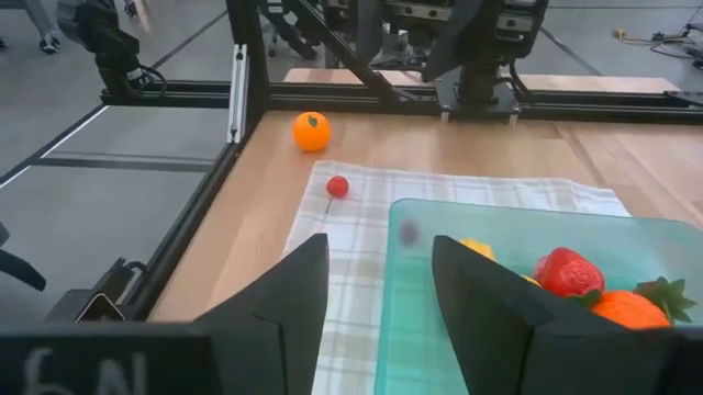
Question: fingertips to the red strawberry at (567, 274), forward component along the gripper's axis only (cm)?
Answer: 14

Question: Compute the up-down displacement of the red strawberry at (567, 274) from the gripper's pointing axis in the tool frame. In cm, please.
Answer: 10 down

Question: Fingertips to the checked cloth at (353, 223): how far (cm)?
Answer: 28

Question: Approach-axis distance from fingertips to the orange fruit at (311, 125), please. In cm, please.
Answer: 38

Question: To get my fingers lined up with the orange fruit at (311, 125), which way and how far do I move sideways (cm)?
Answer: 6 to the left

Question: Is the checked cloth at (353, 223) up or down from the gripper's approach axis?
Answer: down

